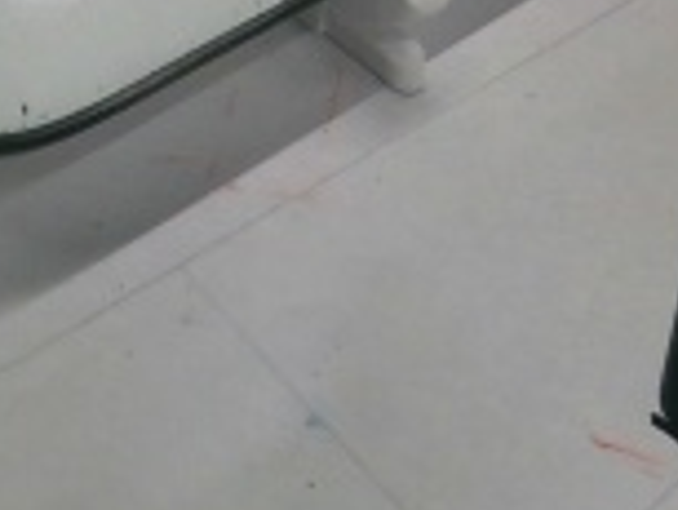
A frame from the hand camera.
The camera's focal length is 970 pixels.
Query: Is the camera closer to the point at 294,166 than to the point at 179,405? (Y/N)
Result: N
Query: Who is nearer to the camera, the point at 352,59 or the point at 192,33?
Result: point at 192,33
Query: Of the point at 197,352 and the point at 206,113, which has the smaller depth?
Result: point at 197,352
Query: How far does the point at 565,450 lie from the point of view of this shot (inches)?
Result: 7.1
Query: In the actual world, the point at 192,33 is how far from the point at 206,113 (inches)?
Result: 1.3
